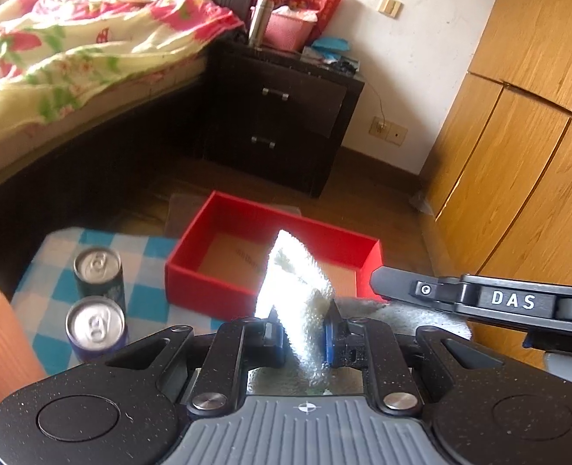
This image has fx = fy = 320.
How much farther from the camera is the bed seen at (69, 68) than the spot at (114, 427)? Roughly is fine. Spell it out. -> four hundred thirty-seven millimetres
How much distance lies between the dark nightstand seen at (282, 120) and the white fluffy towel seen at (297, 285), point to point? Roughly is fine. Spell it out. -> one thousand sixty millimetres
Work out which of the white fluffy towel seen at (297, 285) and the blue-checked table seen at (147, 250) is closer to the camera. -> the white fluffy towel
